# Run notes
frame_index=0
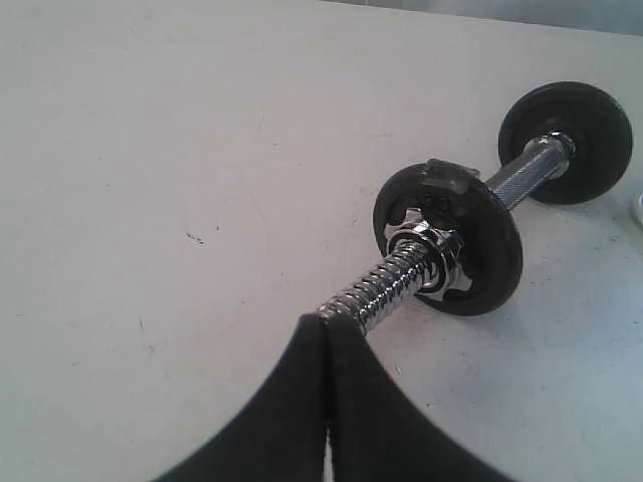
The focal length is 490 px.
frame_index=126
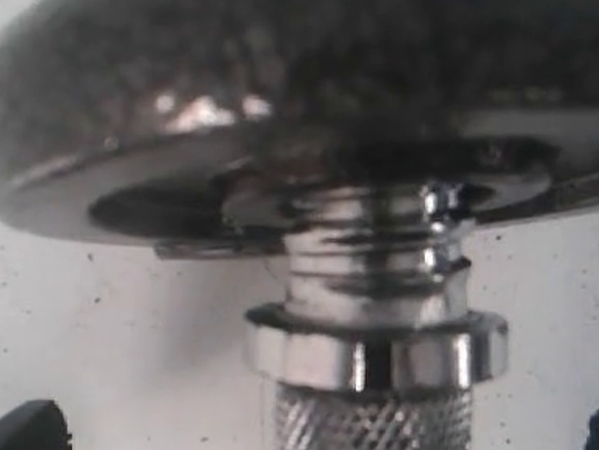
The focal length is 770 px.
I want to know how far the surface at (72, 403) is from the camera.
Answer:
About 14.4 cm
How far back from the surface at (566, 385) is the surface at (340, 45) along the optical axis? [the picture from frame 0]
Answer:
About 31.4 cm
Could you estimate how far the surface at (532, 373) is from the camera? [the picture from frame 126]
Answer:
About 15.4 cm
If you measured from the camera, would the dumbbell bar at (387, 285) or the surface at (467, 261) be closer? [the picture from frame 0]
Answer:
The dumbbell bar at (387, 285)
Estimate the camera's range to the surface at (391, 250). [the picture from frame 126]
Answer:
About 8.5 cm
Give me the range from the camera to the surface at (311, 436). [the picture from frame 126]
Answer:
About 8.8 cm
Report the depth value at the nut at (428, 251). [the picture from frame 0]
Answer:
About 25.3 cm
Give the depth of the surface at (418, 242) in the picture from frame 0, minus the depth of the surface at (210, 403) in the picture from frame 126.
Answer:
11.1 cm
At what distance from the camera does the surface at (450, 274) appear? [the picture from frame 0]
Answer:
About 25.6 cm
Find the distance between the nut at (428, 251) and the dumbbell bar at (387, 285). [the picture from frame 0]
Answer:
About 3.9 cm
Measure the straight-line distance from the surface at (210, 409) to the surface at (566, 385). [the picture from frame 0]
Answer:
About 18.9 cm
